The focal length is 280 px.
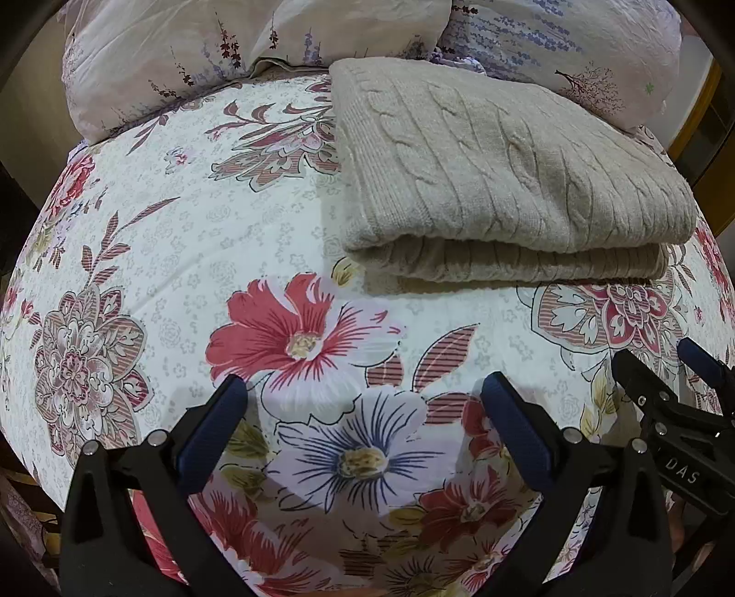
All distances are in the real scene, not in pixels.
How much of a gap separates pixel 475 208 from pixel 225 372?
126mm

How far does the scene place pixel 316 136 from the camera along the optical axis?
18.2cm

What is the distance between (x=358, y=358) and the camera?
0.386ft

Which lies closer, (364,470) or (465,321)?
(364,470)

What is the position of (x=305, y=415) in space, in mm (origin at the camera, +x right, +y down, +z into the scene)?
(-26, 47, 108)

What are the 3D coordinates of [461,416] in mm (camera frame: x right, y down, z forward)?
(39, 48, 106)

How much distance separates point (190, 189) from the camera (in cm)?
16.5

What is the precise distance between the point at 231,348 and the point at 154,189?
17.0 cm

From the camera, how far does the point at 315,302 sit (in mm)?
129

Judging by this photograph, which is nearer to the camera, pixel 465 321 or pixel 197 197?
pixel 465 321

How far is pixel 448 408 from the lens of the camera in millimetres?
108

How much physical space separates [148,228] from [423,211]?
189 mm

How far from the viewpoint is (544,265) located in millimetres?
119

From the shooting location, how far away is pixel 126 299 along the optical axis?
0.13 m

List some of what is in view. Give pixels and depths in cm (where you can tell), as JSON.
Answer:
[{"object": "floral bedspread", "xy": [193, 238], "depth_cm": 14.6}, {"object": "beige cable-knit sweater", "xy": [501, 179]}]

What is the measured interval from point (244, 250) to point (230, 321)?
41mm

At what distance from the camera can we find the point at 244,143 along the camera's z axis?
0.603 feet

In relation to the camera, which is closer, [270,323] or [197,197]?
[270,323]
